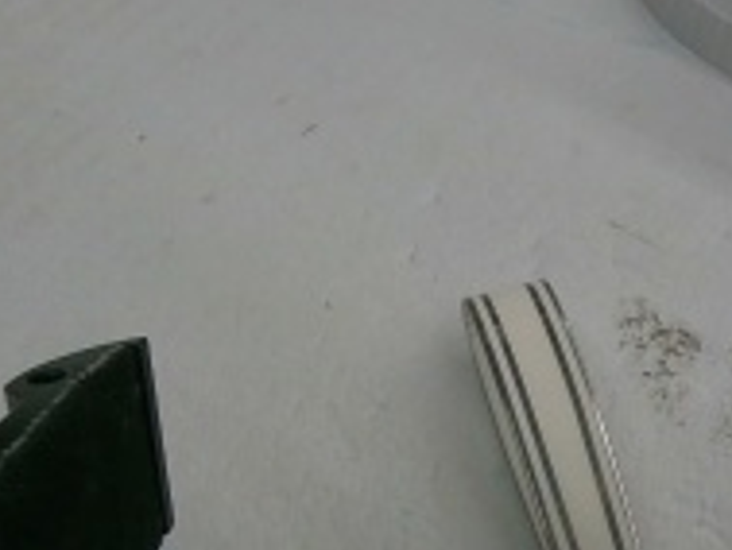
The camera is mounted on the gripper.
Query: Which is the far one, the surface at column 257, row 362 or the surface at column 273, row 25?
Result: surface at column 273, row 25
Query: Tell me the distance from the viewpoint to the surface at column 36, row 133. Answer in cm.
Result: 23.9
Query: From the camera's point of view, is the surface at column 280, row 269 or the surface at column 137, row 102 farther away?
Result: surface at column 137, row 102
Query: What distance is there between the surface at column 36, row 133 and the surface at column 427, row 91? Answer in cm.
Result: 10.5
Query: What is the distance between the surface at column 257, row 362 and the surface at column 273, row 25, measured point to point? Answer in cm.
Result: 12.0
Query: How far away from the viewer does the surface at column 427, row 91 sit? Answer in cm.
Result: 23.3
